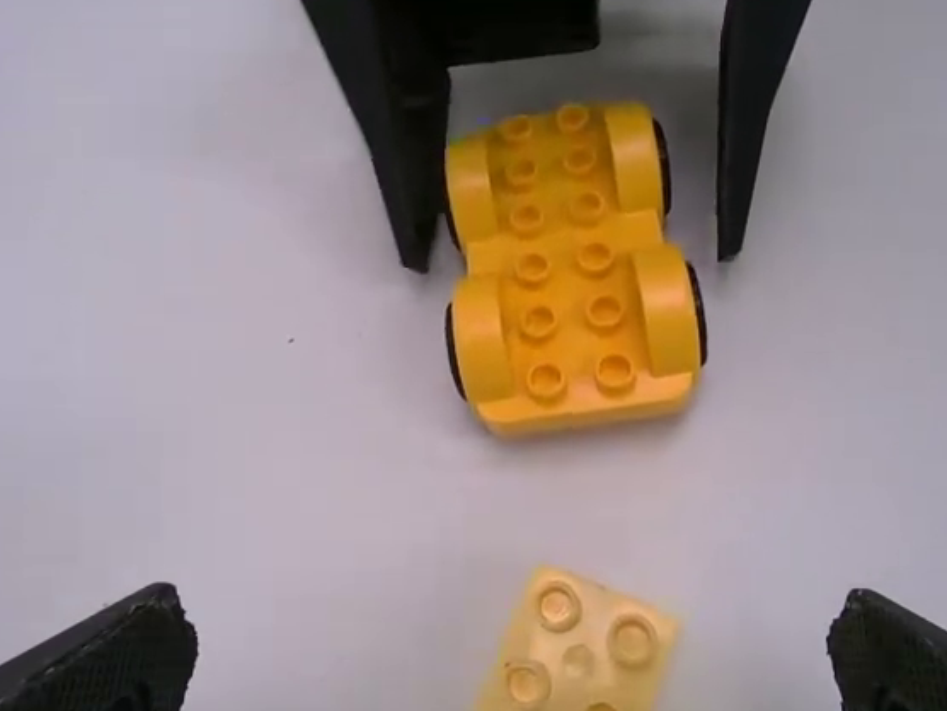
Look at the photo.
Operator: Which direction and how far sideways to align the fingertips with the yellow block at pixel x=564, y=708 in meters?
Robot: 0.011 right
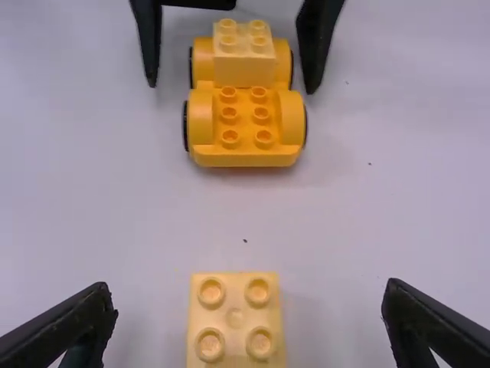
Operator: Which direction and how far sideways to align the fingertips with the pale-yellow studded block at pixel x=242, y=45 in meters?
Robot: 0.003 left
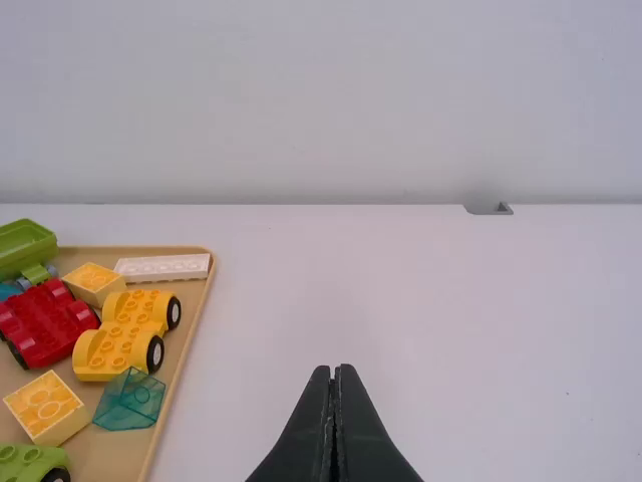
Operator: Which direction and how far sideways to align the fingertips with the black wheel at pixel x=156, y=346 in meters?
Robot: 0.139 left
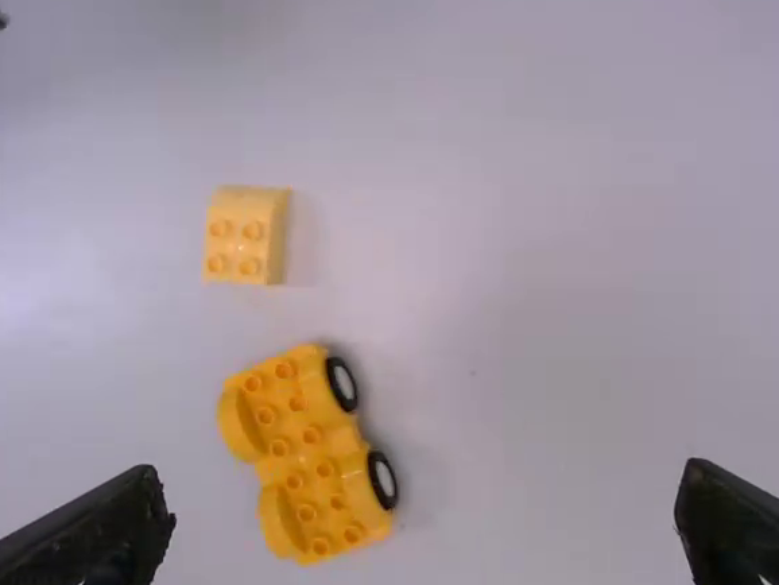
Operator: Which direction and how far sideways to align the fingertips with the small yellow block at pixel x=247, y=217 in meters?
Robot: 0.079 left
